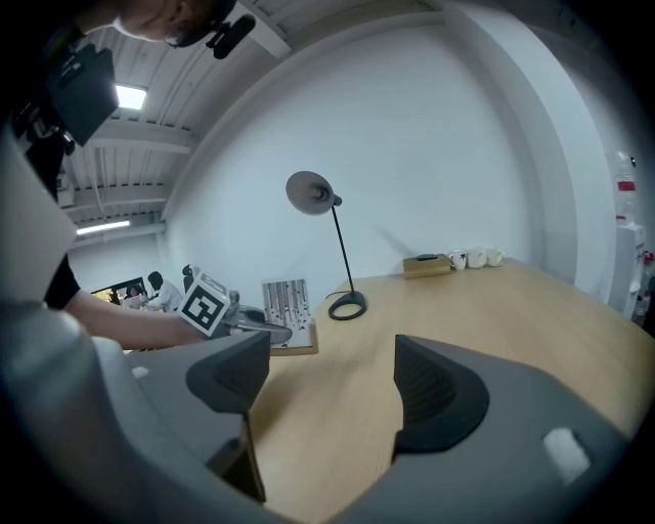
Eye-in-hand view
- What's the depth to the stand located at 298,351? Round it.
- Estimated at 26 cm.
- In this picture, how far from the camera is the small wooden box located at 428,266? Round it.
- About 68 cm from the camera.
- Would you say the point at 273,203 is behind the point at 386,313, depth-wise, from the camera's view? Yes or no?
- yes
- Which is farther out, the point at 381,308 or the point at 184,284?
- The point at 184,284.
- What's the distance from my viewpoint to the point at 351,150? Round it.
- It's roughly 81 cm from the lens.
